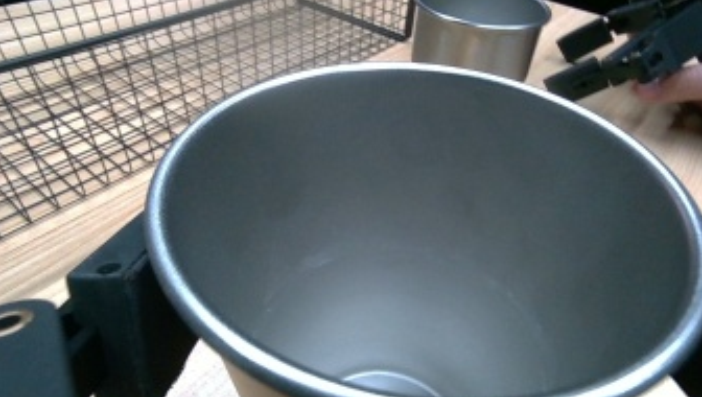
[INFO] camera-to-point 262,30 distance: 40.9 cm
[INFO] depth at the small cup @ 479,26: 22.6 cm
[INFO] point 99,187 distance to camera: 24.8 cm
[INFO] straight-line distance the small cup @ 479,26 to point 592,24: 21.1 cm
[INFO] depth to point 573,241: 9.3 cm
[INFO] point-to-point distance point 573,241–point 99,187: 24.0 cm
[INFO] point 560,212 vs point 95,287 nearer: point 95,287
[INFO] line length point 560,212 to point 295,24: 38.1 cm
